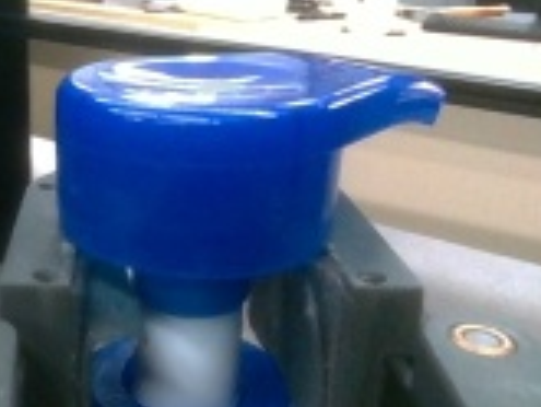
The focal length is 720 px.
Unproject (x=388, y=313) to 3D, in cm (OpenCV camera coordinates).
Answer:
(1.2, 1.2, 8.2)

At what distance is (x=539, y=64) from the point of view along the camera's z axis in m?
1.296

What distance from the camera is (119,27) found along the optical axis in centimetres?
130.2

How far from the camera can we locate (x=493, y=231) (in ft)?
5.298

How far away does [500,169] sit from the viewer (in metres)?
1.557

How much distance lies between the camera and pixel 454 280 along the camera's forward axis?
2176 mm

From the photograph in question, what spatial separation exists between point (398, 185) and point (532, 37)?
0.409 m

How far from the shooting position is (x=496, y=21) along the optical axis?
1.757m

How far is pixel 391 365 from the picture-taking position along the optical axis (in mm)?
83

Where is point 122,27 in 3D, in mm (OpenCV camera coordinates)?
(-276, -330, 1306)

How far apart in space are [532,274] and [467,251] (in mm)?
185

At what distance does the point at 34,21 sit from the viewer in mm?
1280

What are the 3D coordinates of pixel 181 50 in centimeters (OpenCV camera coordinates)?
(-16.0, -27.4, 127.3)

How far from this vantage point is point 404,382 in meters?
0.081

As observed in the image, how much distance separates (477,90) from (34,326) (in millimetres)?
1030
